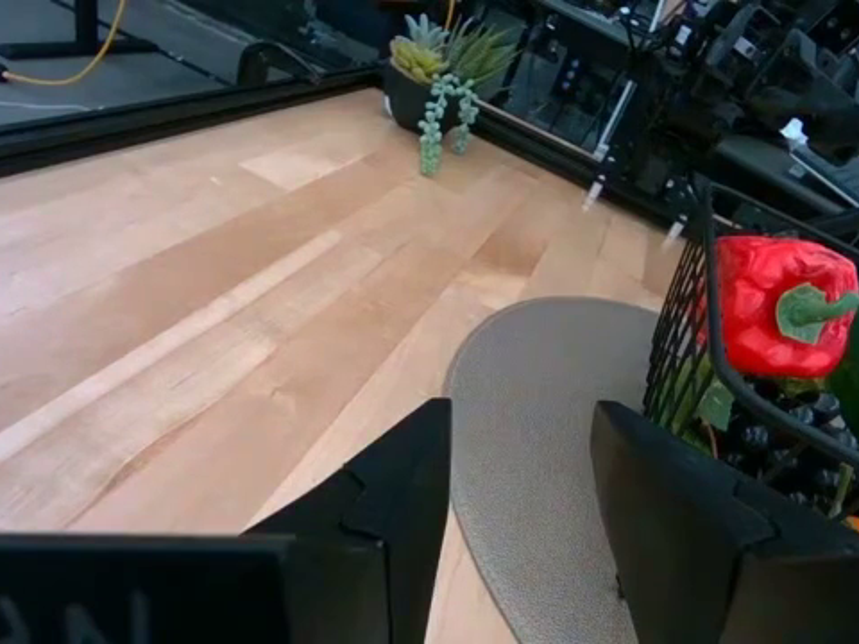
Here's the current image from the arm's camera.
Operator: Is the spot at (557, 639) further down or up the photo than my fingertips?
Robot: down
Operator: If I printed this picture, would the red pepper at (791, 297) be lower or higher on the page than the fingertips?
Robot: higher
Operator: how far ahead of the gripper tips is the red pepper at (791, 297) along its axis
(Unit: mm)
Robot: 162
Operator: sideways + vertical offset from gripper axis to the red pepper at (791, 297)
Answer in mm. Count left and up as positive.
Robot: -139, -23
